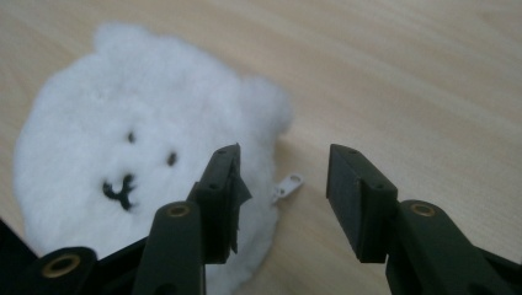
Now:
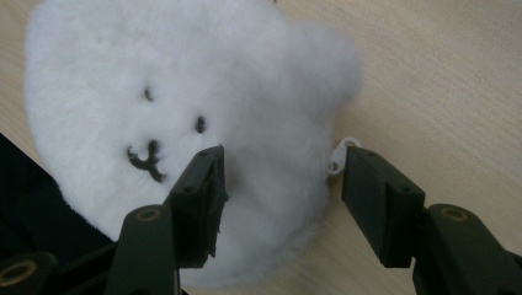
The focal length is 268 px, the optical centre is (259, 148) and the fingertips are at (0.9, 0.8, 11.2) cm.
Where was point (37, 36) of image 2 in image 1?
[49, 92]
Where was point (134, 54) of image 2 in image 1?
[126, 106]
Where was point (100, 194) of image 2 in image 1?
[67, 223]
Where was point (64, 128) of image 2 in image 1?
[49, 164]
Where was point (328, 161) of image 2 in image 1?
[276, 187]
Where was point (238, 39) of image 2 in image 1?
[206, 91]
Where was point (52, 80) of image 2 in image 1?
[50, 125]
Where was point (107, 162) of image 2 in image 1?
[82, 193]
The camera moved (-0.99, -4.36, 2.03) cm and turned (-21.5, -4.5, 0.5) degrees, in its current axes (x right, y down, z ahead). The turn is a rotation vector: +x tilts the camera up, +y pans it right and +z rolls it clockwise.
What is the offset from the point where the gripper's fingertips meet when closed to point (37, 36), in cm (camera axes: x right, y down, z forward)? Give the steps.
Match in image 1: (49, 92)
Lens distortion: small
Corrected for the turn = (49, 92) rotated by (21.5, 4.5, -0.5) degrees = (50, -18)
Disparity in y = -18 - 36 = -54 px
Pixels from centre = -18 - 148 = -166 px
Depth = (focal length * move down - pixels from centre * move ahead) / disparity = (268 * (-4.36) - (-166) * 2.03) / (-54) = (-1168.48 - (-336.98)) / (-54) = -831.5 / (-54) = 15.4 cm
Right of the camera: about -12.9 cm
Down from the camera: about -6.5 cm
Offset = (right, down, depth) - fingertips = (-12.9, -6.5, 15.4) - (0.9, 0.8, 11.2) = (-13.8, -7.3, 4.2) cm
Is that point where the fingertips would close? no
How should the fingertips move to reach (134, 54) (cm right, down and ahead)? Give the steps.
Match in image 1: (126, 106)
Lens distortion: small
Corrected for the turn = (126, 106) rotated by (21.5, 4.5, -0.5) degrees = (134, -4)
Disparity in y = -4 - 54 = -58 px
Pixels from centre = -4 - 148 = -152 px
Depth = (focal length * move down - pixels from centre * move ahead) / disparity = (268 * (-4.36) - (-152) * 2.03) / (-58) = (-1168.48 - (-308.56)) / (-58) = -859.92 / (-58) = 14.8 cm
Right of the camera = (x - centre x) * depth / focal length = (134 - 259) * 14.8 / 268 = -6.9 cm
Down from the camera = (y - centre y) * depth / focal length = (54 - 148) * 14.8 / 268 = -5.2 cm
Offset = (right, down, depth) - fingertips = (-6.9, -5.2, 14.8) - (0.9, 0.8, 11.2) = (-7.8, -6.0, 3.6) cm
Is that point where the fingertips would close? no
